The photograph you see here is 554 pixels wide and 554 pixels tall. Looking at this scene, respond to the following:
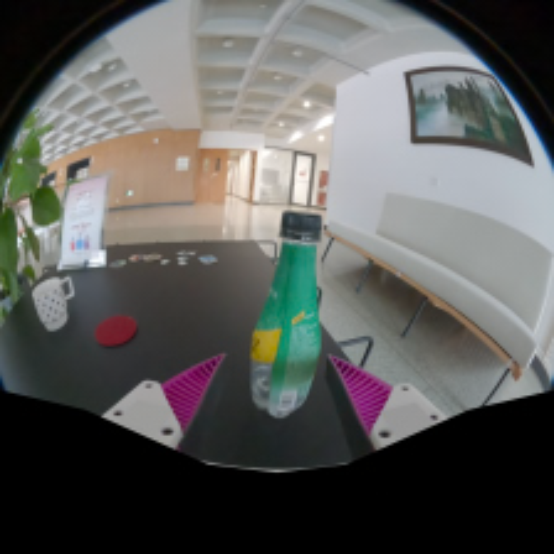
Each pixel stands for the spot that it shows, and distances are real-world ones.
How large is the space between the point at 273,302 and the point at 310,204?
24.739ft

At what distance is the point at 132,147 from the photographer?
16.003 ft

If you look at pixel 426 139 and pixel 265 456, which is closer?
pixel 265 456

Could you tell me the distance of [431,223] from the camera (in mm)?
1461

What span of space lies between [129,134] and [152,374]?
8112mm

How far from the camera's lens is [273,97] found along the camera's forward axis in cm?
397.2

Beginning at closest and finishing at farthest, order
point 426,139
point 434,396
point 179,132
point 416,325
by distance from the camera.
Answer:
point 434,396
point 416,325
point 426,139
point 179,132

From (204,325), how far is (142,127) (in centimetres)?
760.4

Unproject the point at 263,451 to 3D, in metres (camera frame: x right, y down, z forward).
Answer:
(-0.014, 0.176, 0.162)

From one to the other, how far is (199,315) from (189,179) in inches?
278.10

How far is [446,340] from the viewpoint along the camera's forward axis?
95.0 centimetres

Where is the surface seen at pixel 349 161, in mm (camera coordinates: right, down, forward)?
(1109, -1745, 2839)

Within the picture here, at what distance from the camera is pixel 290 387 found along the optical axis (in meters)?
0.179

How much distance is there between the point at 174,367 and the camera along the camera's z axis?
0.838 ft

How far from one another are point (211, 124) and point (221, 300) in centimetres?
722.6

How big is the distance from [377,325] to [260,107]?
580.4 cm

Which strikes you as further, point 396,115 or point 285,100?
point 285,100

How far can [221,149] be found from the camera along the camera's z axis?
6.155 m

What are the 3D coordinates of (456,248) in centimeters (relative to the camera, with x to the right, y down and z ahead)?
(138.4, -21.5, 122.0)

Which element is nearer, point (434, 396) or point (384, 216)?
point (434, 396)

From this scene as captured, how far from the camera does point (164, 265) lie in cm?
59.2

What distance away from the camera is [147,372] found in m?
0.233

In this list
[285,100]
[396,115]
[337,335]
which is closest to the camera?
[337,335]
